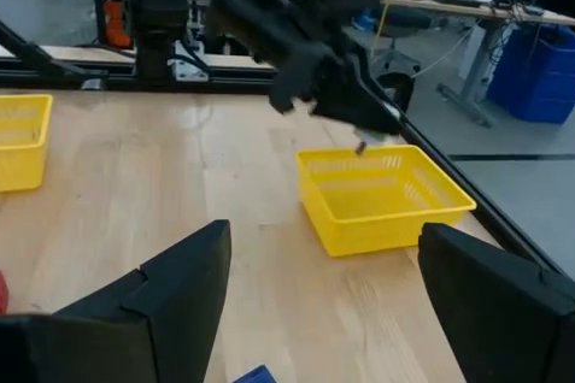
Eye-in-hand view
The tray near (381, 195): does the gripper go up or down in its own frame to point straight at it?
down
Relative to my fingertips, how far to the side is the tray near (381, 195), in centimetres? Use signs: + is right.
+10.0
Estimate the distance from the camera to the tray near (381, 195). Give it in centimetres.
45.3
